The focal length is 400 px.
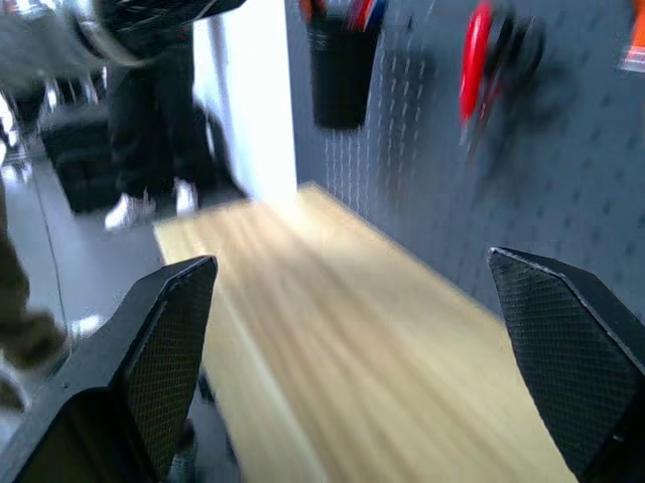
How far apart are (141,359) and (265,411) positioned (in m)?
0.308

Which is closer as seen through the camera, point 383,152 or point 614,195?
point 614,195

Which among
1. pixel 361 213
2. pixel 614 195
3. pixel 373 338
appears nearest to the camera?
pixel 614 195

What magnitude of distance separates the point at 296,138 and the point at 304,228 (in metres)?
0.252

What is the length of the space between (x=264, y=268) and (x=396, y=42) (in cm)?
31.5

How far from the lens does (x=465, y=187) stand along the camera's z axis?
41.8 centimetres

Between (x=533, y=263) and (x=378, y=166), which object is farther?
(x=378, y=166)

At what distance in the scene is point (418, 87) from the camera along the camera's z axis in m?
0.431

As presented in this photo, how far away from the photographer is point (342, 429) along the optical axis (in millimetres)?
321

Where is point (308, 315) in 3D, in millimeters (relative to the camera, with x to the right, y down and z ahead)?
(-8, 85, 442)

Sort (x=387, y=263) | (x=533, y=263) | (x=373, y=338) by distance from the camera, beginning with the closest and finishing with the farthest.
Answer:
(x=533, y=263) → (x=373, y=338) → (x=387, y=263)

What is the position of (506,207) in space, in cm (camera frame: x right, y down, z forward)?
(18.3, -3.0, 37.8)

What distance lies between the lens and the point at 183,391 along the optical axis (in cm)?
7.7

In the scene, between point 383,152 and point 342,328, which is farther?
point 383,152

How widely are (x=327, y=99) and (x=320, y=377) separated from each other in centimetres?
28.8

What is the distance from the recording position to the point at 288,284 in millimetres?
494

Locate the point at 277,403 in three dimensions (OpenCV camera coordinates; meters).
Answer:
(-0.034, 0.145, 0.346)

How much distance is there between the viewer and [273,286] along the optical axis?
0.491 metres

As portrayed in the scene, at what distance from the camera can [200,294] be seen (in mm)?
90

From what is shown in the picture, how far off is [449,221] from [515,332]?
385 millimetres

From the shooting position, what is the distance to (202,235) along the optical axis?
2.005 ft

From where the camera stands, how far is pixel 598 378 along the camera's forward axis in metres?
0.065
